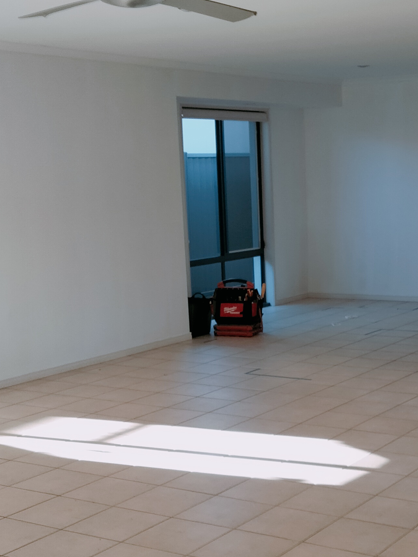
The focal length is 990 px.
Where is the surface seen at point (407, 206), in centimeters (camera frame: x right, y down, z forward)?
(206, -74, 1024)

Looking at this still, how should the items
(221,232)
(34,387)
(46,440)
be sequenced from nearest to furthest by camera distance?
(46,440) < (34,387) < (221,232)

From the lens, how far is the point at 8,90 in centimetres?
712

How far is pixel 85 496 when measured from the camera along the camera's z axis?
460cm

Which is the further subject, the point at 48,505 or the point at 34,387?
the point at 34,387

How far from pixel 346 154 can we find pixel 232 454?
6113 millimetres

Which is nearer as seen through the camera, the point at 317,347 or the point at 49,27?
the point at 49,27

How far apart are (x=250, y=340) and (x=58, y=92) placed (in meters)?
2.64

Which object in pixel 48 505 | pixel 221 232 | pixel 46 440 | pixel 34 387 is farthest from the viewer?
pixel 221 232

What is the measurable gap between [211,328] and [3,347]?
247 cm

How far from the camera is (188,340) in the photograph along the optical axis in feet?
29.0

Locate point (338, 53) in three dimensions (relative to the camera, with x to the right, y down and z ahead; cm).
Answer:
(105, -180, 812)

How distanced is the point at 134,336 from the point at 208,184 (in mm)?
2153

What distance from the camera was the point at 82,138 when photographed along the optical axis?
7.72 m

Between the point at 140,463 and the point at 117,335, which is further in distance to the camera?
the point at 117,335

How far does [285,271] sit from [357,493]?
647 centimetres

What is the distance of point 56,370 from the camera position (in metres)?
7.54

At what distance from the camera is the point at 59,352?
24.9 feet

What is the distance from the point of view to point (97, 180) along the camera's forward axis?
25.8 ft

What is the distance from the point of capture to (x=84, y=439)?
18.4 ft

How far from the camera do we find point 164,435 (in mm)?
5604

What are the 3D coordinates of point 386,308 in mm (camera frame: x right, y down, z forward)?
(1809, 309, 10031)

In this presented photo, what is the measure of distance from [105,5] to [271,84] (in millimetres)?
4415
